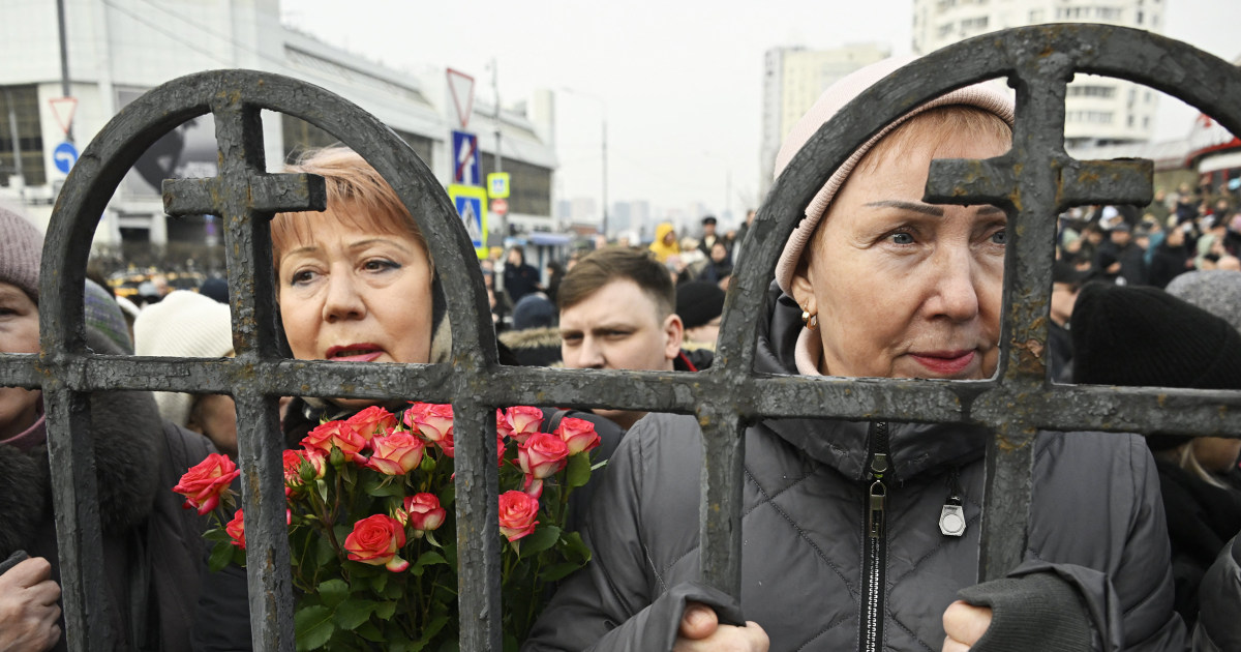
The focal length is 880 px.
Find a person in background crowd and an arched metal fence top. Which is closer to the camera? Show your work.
Person in background crowd: at (622, 319), depth ~ 145.6 cm
Arched metal fence top: at (253, 193), depth ~ 48.1 cm
Compare the depths: 48.1 < 145.6
Closer to the camera: arched metal fence top
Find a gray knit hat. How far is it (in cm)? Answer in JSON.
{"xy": [838, 176], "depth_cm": 61.8}
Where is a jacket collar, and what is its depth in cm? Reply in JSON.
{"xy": [854, 435], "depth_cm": 61.1}
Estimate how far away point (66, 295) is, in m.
0.521
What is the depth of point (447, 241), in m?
0.464
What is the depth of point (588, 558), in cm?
59.6
